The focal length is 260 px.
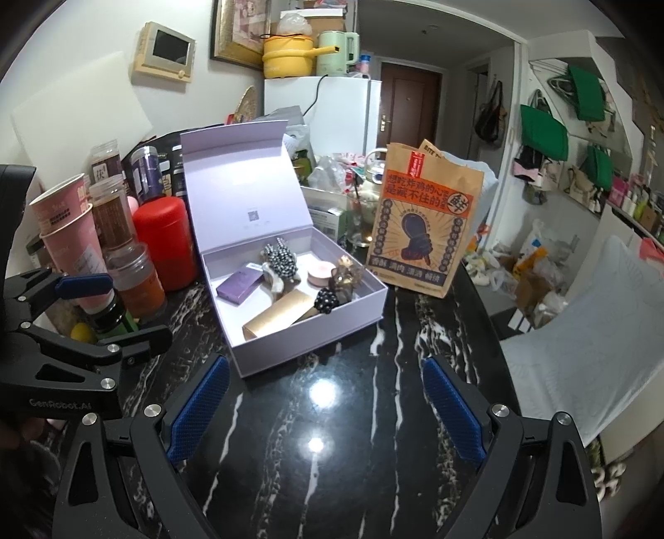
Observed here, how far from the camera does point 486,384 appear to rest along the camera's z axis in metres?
0.284

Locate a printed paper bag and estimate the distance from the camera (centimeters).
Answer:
[428, 220], 36.5 centimeters

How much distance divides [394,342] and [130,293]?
39.9 centimetres

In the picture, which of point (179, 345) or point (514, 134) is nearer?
point (179, 345)

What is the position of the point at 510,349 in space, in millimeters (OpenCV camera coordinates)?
(583, 210, 640)

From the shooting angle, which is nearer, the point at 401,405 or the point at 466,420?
the point at 466,420

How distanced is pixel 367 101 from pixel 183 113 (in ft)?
2.411

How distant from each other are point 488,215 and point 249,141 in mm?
1987

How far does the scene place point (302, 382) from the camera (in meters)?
0.292

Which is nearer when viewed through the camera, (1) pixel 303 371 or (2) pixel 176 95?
(1) pixel 303 371

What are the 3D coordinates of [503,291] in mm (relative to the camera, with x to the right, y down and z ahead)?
(1358, 61, 1634)

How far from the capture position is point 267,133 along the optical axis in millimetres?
466

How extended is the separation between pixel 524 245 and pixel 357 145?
64.22 inches

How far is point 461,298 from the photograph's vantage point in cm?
42.9

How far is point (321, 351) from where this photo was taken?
0.330 m

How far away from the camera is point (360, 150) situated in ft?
3.331

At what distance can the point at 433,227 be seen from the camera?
14.47 inches

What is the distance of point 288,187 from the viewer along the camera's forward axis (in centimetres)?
48.5
